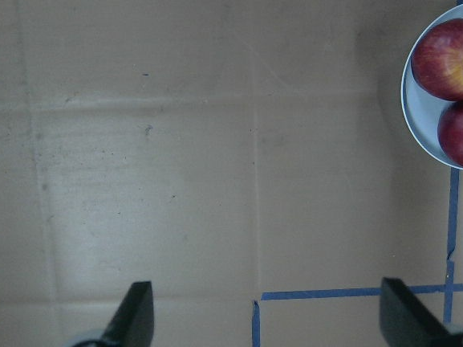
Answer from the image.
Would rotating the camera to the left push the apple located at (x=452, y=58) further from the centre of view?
yes

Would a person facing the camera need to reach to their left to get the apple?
yes

